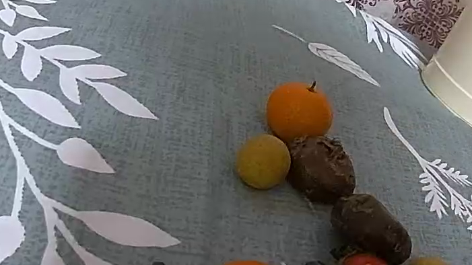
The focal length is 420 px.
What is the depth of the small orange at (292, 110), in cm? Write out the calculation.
True size ~ 4.0 cm
Edge pixels: (265, 116), (330, 104)
Size in pixels = sqrt((330 - 265)**2 + (116 - 104)**2) = 66 px
Depth = focal length * true size / size in pixels = 420 * 4.0 / 66 = 25.5 cm
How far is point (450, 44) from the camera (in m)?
0.407
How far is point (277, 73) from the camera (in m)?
0.304
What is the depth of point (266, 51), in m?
0.327
